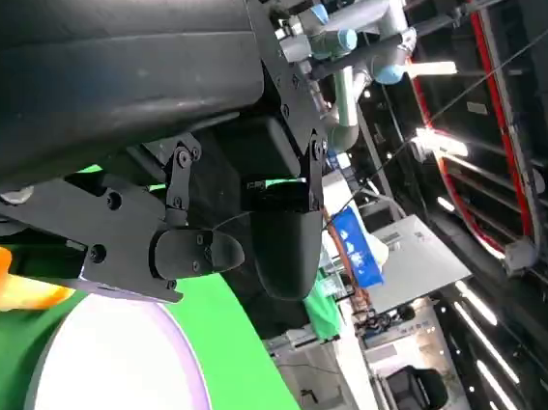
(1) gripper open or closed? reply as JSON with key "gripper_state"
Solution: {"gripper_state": "mostly closed"}
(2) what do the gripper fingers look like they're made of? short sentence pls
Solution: They look like black metal linkages with dark plastic or rubber-like fingertips.
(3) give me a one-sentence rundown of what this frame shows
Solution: A black robot gripper is over a bright green surface with a round white, purple-rimmed plate and part of a yellow-orange object, with a cluttered workshop, a grey robot arm and ceiling lights tilted sideways behind.
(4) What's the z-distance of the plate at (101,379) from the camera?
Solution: It's about 27.0 cm away.
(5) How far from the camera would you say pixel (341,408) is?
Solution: Roughly 122.3 cm from the viewpoint.
